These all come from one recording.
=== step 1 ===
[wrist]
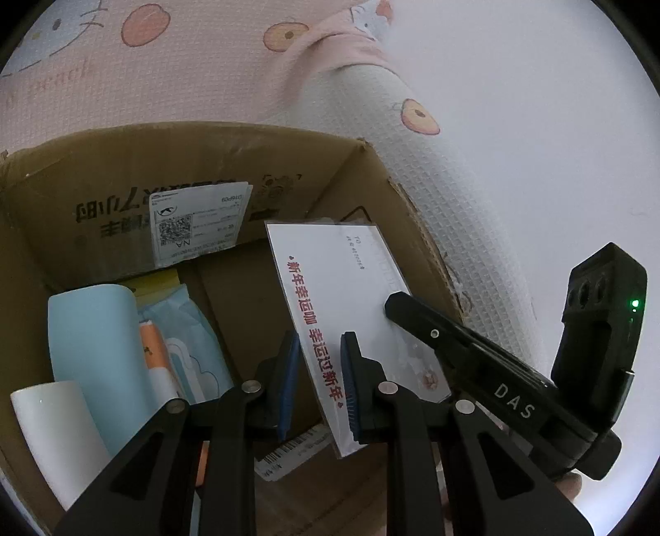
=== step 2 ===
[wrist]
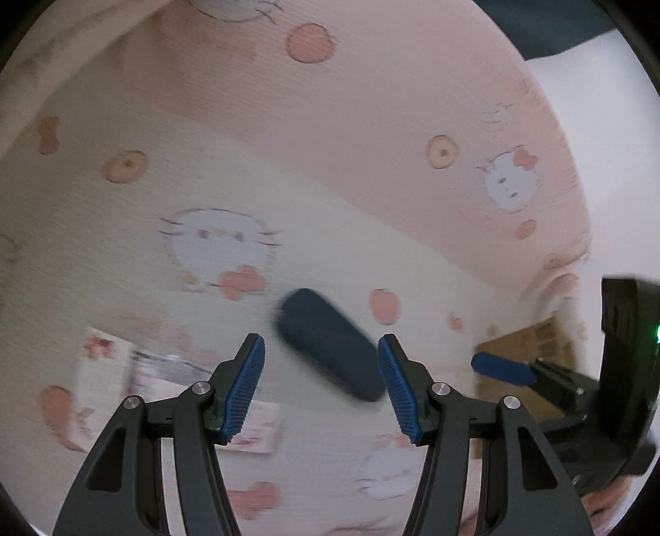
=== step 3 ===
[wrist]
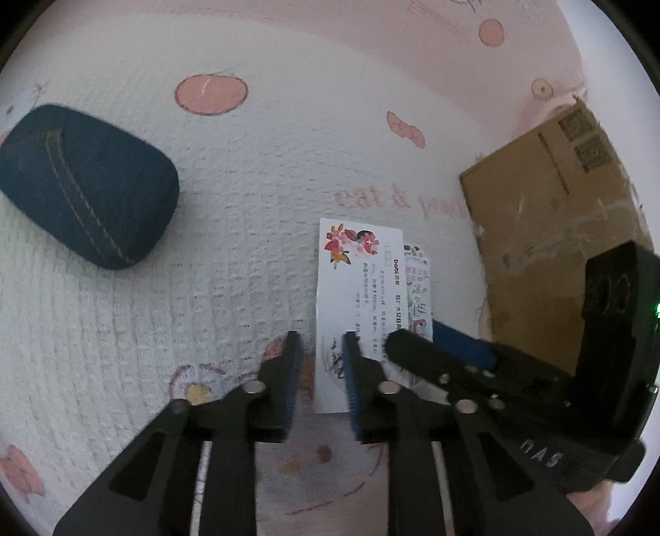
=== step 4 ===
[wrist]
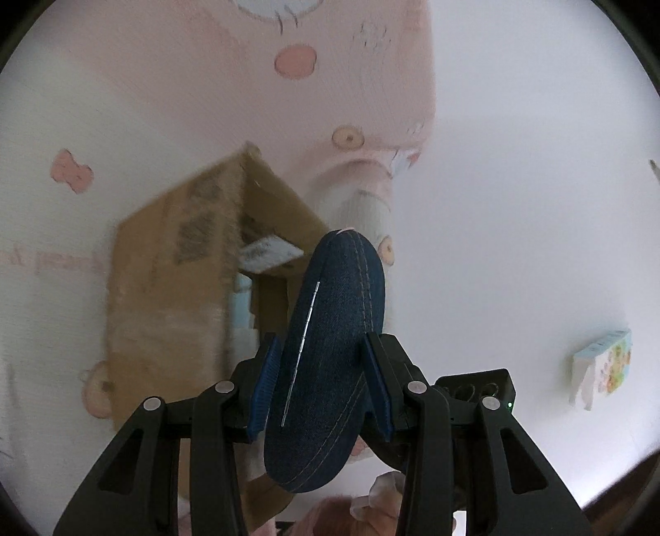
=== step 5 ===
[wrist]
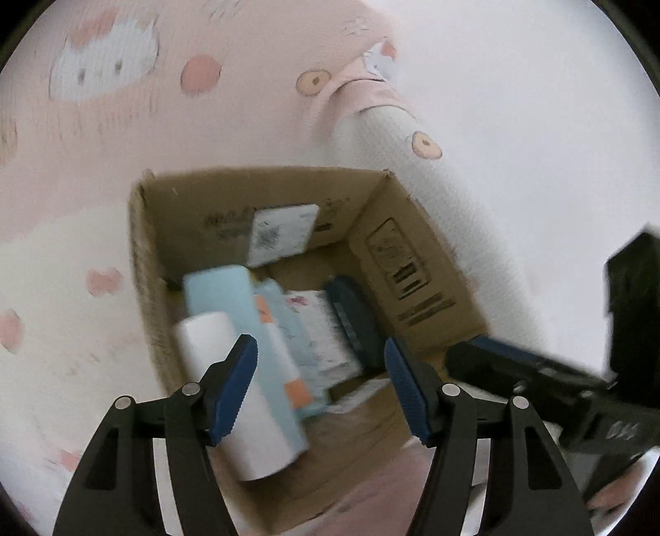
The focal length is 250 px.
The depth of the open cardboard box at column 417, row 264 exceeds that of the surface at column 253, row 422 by 140 mm.
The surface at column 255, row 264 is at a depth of 325 mm.
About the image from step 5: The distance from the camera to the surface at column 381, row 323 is 355 mm.
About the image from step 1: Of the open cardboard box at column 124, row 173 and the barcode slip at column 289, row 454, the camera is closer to the open cardboard box.
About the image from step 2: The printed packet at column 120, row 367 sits 143 mm from the camera.
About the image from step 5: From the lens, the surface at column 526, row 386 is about 126 mm away.
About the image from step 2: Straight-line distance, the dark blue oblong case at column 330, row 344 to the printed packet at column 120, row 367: 204 mm.
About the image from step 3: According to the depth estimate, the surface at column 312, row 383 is 129 mm from the camera.
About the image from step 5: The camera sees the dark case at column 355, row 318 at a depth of 362 mm.
